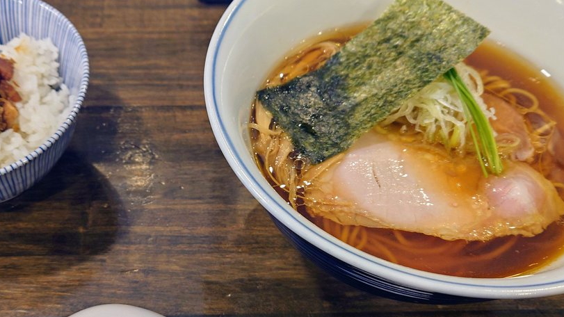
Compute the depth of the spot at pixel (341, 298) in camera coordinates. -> 27.3 centimeters.
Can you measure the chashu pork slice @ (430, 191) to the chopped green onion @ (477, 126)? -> 3.8 centimeters.
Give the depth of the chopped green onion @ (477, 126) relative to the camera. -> 27.0 centimeters.
